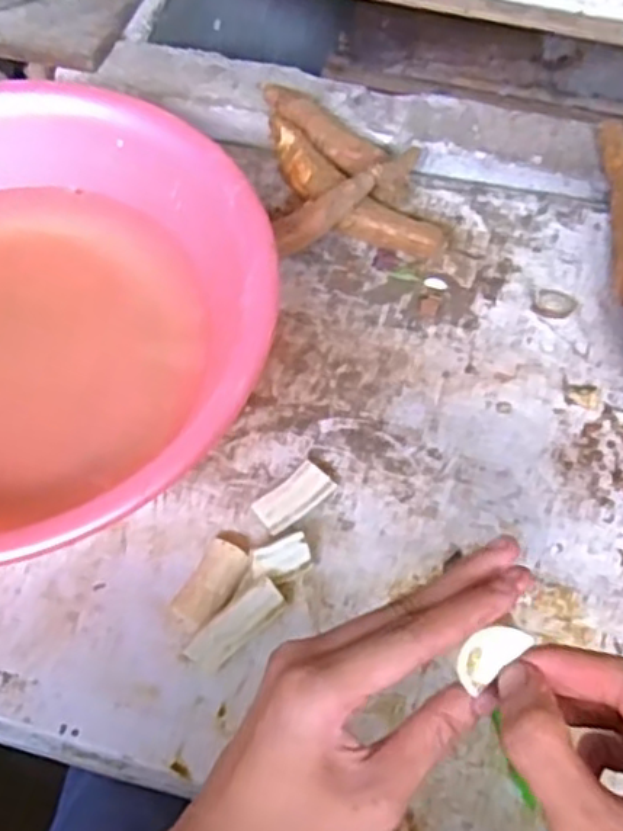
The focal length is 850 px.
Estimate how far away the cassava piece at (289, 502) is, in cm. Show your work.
Opposite edges: (261, 527), (329, 472)
Real span ≈ 6.3 cm
Span in the image = √((329 − 261)² + (527 − 472)²) = 87 px
Depth = focal length × real span / span in the image = 850 × 6.3 / 87 = 61.6 cm
